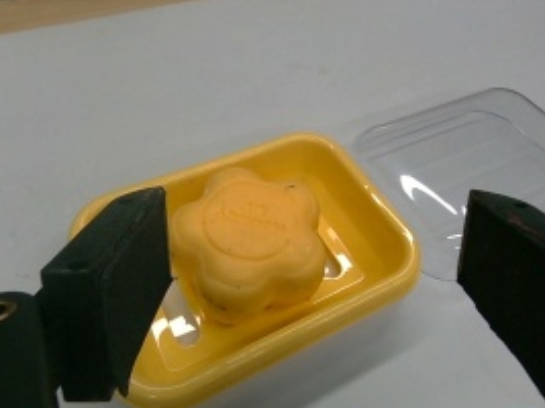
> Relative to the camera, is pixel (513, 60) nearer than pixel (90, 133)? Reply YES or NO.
NO
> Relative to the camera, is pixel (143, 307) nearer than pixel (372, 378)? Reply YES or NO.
YES
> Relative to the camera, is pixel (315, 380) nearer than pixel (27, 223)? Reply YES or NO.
YES
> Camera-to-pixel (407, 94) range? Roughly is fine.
30cm
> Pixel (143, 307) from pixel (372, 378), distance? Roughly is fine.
13cm
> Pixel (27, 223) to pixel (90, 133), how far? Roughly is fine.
7cm
